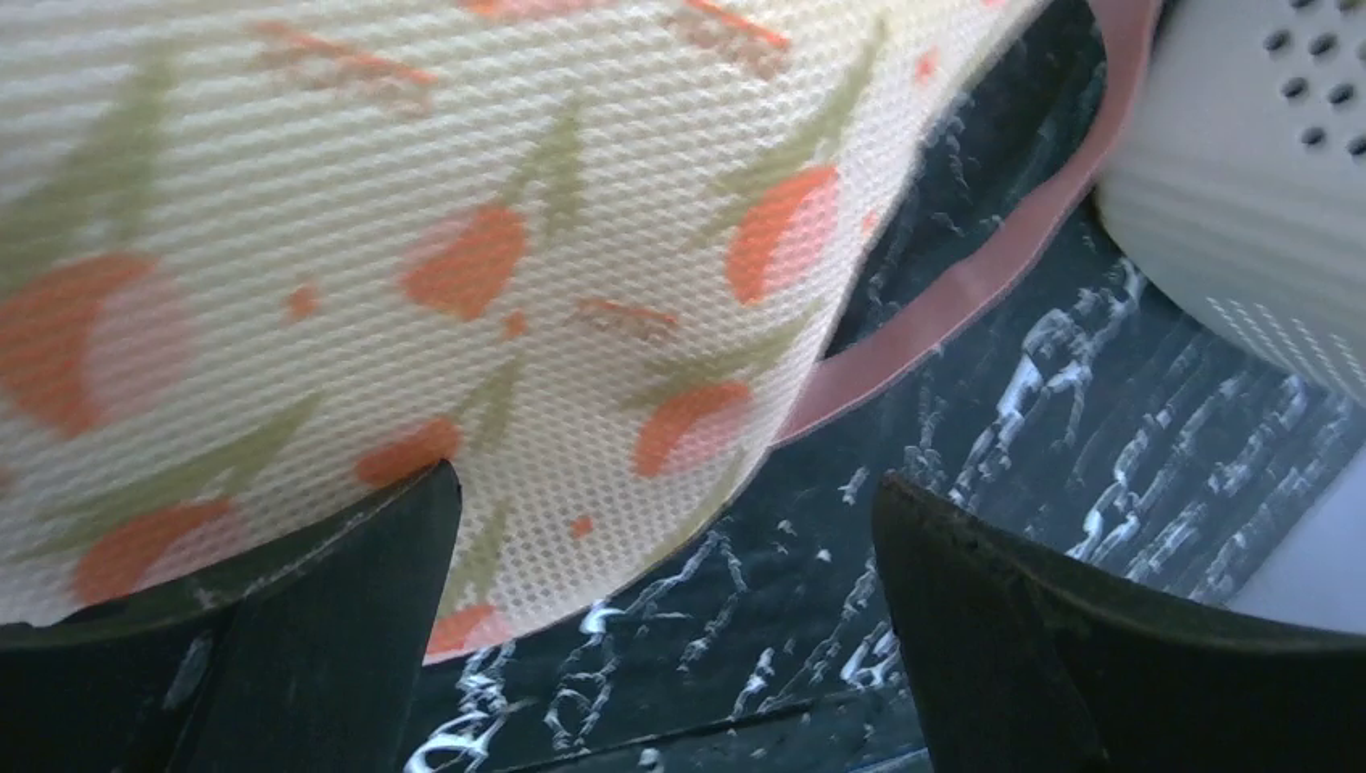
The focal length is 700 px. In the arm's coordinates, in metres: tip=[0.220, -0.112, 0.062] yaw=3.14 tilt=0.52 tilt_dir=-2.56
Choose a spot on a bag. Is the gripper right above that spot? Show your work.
Bag: pixel (409, 234)
Spot straight below the gripper: (645, 457)
Gap right in the picture: about -0.038 m
Gap up in the picture: about 0.058 m
Picture right, in the arm's axes = (cos(yaw), sin(yaw)) = (cos(3.14), sin(3.14)) = (-1.000, 0.002)
Picture up, in the arm's axes = (-sin(yaw), cos(yaw)) = (-0.002, -1.000)
Move = gap right * picture right + gap up * picture up = -0.038 * (-1.000, 0.002) + 0.058 * (-0.002, -1.000) = (0.038, -0.058) m
New position = tip + move = (0.220, -0.112) + (0.038, -0.058) = (0.258, -0.170) m
Distance to move = sqrt(0.038^2 + (-0.058)^2) = 0.069 m
Lined up (within 0.02 m)? 0.069 >= 0.02, so no
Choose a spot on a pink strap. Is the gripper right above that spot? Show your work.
Pink strap: pixel (860, 371)
Spot straight below the gripper: (645, 457)
Gap right in the picture: about 0.082 m
Gap up in the picture: about -0.014 m, ignoring height (the point only appears above the landing spot because of the viewpoint)
Picture right, in the arm's axes = (cos(yaw), sin(yaw)) = (cos(3.14), sin(3.14)) = (-1.000, 0.002)
Picture up, in the arm's axes = (-sin(yaw), cos(yaw)) = (-0.002, -1.000)
Move = gap right * picture right + gap up * picture up = 0.082 * (-1.000, 0.002) + (-0.014) * (-0.002, -1.000) = (-0.082, 0.014) m
New position = tip + move = (0.220, -0.112) + (-0.082, 0.014) = (0.138, -0.098) m
Distance to move = sqrt((-0.082)^2 + 0.014^2) = 0.083 m
Lined up (within 0.02 m)? 0.083 >= 0.02, so no
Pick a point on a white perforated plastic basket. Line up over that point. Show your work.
White perforated plastic basket: pixel (1236, 177)
Spot straight below the gripper: (645, 457)
Gap right in the picture: about 0.193 m
Gap up in the picture: about 0.036 m
Picture right, in the arm's axes = (cos(yaw), sin(yaw)) = (cos(3.14), sin(3.14)) = (-1.000, 0.002)
Picture up, in the arm's axes = (-sin(yaw), cos(yaw)) = (-0.002, -1.000)
Move = gap right * picture right + gap up * picture up = 0.193 * (-1.000, 0.002) + 0.036 * (-0.002, -1.000) = (-0.193, -0.036) m
New position = tip + move = (0.220, -0.112) + (-0.193, -0.036) = (0.027, -0.148) m
Distance to move = sqrt((-0.193)^2 + (-0.036)^2) = 0.196 m
Lined up before moving (within 0.02 m)? 0.196 >= 0.02, so no
